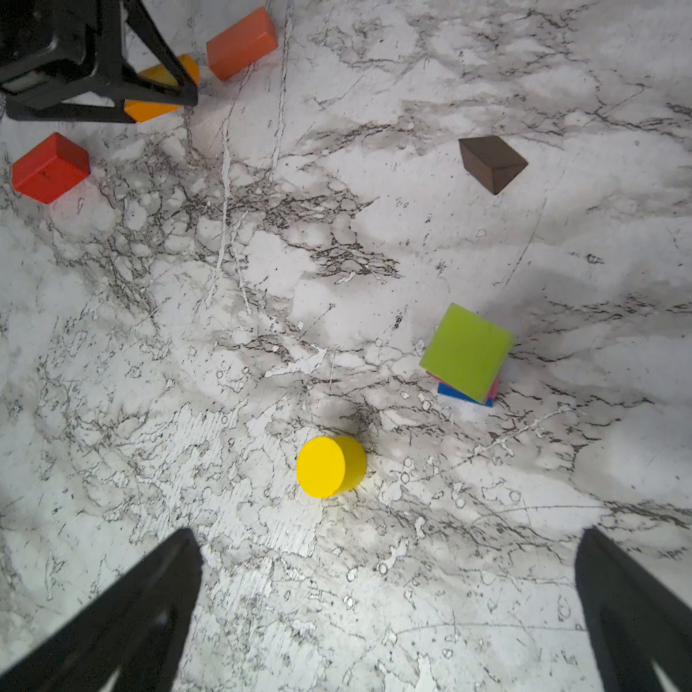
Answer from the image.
**Which edge of the image, right or left, should be trimmed inward to remove the yellow cylinder near (331, 466) while keeping the tower?**
left

**To make the dark brown cube near (492, 162)'s bounding box enclose the yellow cylinder near (331, 466) as well, do you extend it on the left or right side?**
left

**Moving the tower away from the photo's centre by pushing: which side is the pusher on, left or right?**
left

**Which way, right or left, would I slide the gripper in a photo edit to move it away from the dark brown cube near (492, 162)?**
left

**Turn the image a quarter turn anticlockwise: which of the tower or the yellow cylinder near (331, 466) is then nearer the left-hand edge?**
the tower

